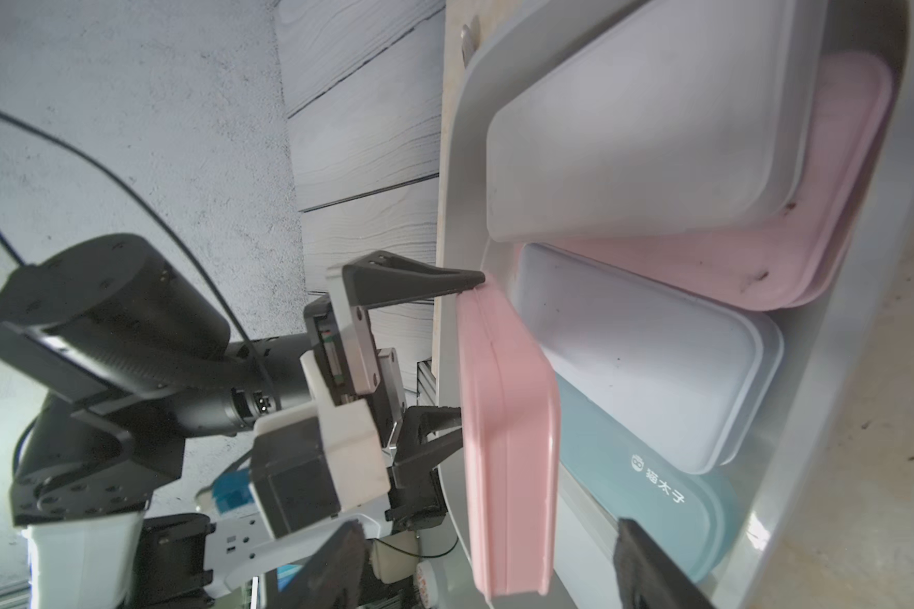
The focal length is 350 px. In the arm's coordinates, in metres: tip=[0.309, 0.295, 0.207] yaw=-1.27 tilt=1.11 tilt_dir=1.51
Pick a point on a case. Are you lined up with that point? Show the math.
Case: pixel (505, 430)
Spot straight below the gripper: (727, 437)
Gap right in the image: about -0.016 m
Gap up in the image: about 0.017 m
Image right, in the arm's axes = (cos(yaw), sin(yaw)) = (cos(-1.27), sin(-1.27)) = (0.296, -0.955)
Image up, in the arm's axes = (-sin(yaw), cos(yaw)) = (0.955, 0.296)
Move = gap right * image right + gap up * image up = -0.016 * (0.296, -0.955) + 0.017 * (0.955, 0.296) = (0.011, 0.020) m
Goal = tip + move = (0.309, 0.295) + (0.011, 0.020) = (0.320, 0.315) m
Length of the move = sqrt(0.011^2 + 0.020^2) = 0.023 m
Lined up (within 0.02 m)? 0.023 >= 0.02, so no
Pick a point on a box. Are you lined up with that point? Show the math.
Box: pixel (461, 161)
Spot straight below the gripper: (727, 437)
Gap right in the image: about -0.249 m
Gap up in the image: about 0.165 m
Image right, in the arm's axes = (cos(yaw), sin(yaw)) = (cos(-1.27), sin(-1.27)) = (0.296, -0.955)
Image up, in the arm's axes = (-sin(yaw), cos(yaw)) = (0.955, 0.296)
Move = gap right * image right + gap up * image up = -0.249 * (0.296, -0.955) + 0.165 * (0.955, 0.296) = (0.084, 0.287) m
Goal = tip + move = (0.309, 0.295) + (0.084, 0.287) = (0.393, 0.582) m
Length of the move = sqrt(0.084^2 + 0.287^2) = 0.299 m
Lined up (within 0.02 m)? 0.299 >= 0.02, so no
